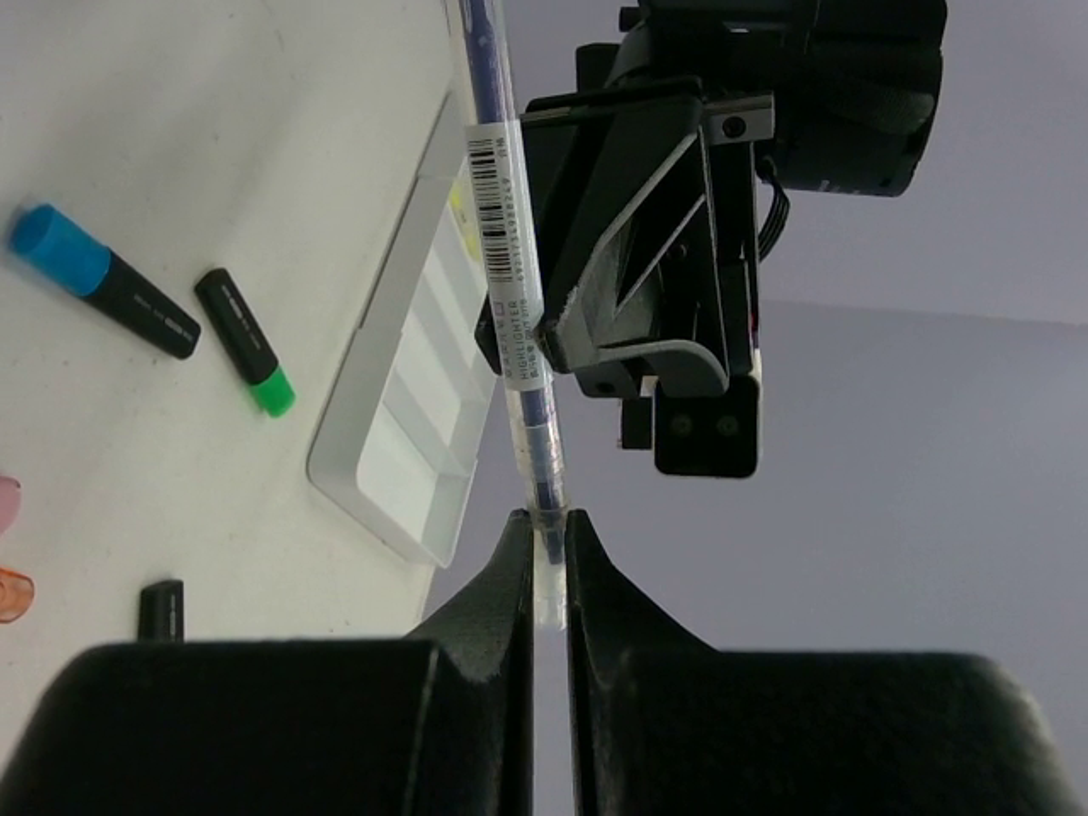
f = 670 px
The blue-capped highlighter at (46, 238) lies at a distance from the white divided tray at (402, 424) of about 394 mm.
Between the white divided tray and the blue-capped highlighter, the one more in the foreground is the blue-capped highlighter.
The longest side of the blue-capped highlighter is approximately 99 mm.
